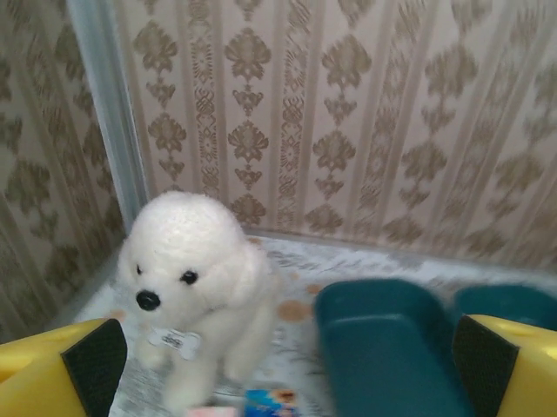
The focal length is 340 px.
1. From this vantage point, how far off is the plush dog at (195, 278) (mm)? Leave out the unit.
290
2. So how far away from us is the point at (410, 105) in this picture (mm)? Leave out the unit.
490
3. If you measured from the camera, would the point at (203, 25) or the point at (220, 175) be closer?
point at (203, 25)
4. Can you tell how far the point at (236, 161) is from the camera (mm)? Leave out the unit.
587
5. How far away from the viewer does the point at (276, 360) sit (mm)? Leave out the unit.
409
6. how far is the plush dog at (195, 278) from the point at (389, 152) in real life
Measure in mm. Leave out the unit.
376
